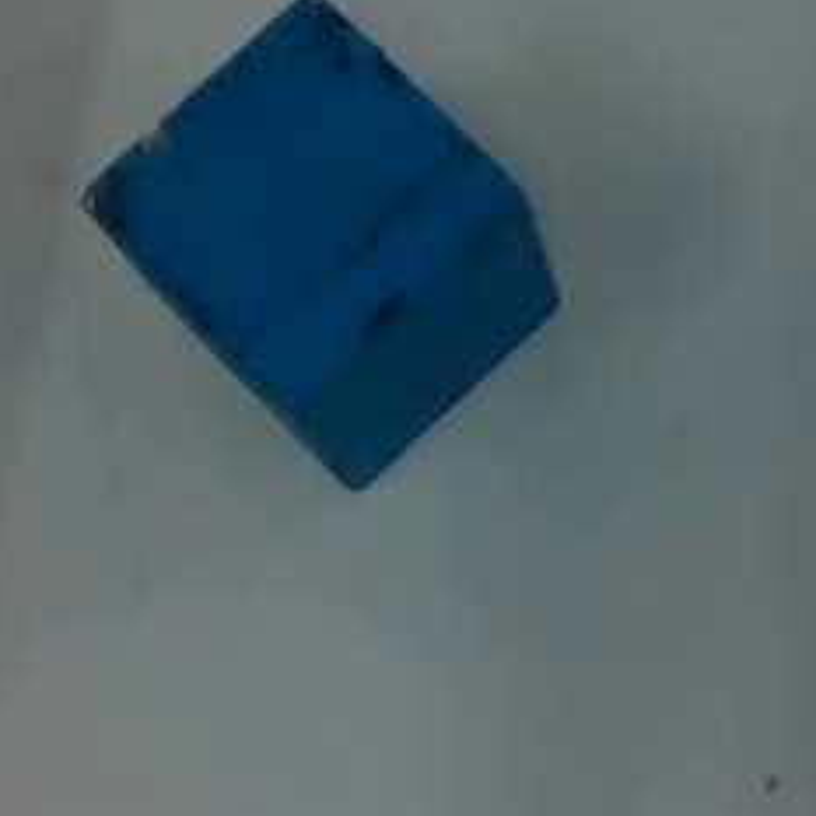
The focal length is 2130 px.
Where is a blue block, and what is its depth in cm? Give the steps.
Location: (313, 215)
Endpoints: (199, 88), (472, 384)
Size in the image = √((472 − 199)² + (384 − 88)²) = 403 px
Real size ≈ 6.5 cm
Depth = focal length × real size / size in the image = 2130 × 6.5 / 403 = 34.4 cm
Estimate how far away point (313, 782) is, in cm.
35.1
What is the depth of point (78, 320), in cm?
37.2
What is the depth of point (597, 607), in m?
0.355
